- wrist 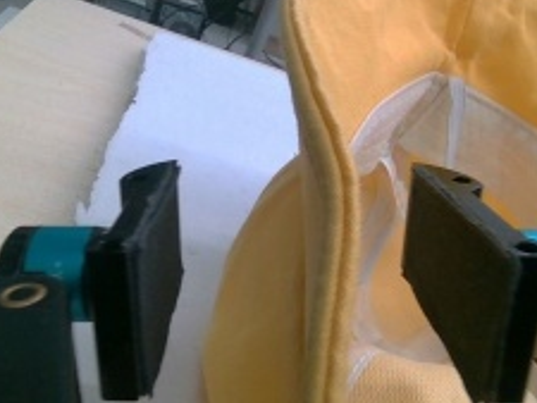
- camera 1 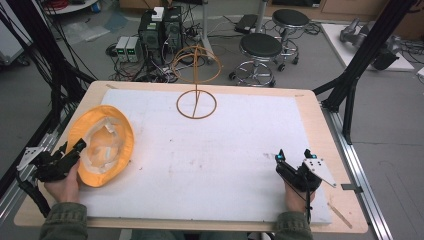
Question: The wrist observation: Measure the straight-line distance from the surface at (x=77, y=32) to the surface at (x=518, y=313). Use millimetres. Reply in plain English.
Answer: The surface at (x=518, y=313) lies at a distance from the surface at (x=77, y=32) of about 370 mm.

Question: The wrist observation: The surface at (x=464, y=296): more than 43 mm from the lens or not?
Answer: yes

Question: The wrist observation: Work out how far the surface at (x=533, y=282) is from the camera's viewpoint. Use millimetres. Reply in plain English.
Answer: The camera sees the surface at (x=533, y=282) at a depth of 72 mm.

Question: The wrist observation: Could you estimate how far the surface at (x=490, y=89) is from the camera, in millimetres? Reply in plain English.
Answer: The surface at (x=490, y=89) is at a depth of 190 mm.

